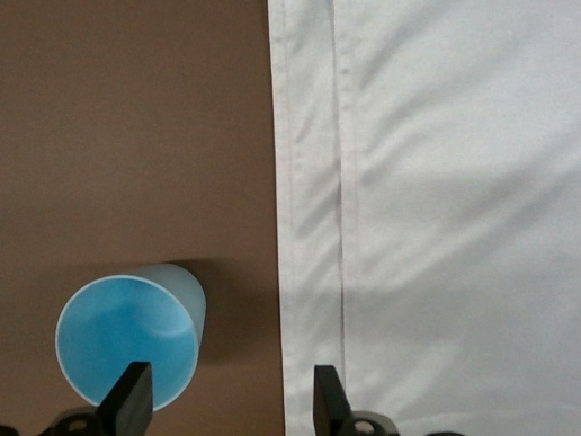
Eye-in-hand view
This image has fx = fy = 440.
Input: A crop window starts centred on the image; to move it farther from the cloth located at (444, 86), should it slide left or right?
Output: left
Input: If you had to point to where the cloth located at (444, 86) isn't, would you point left or right of centre?
Output: left
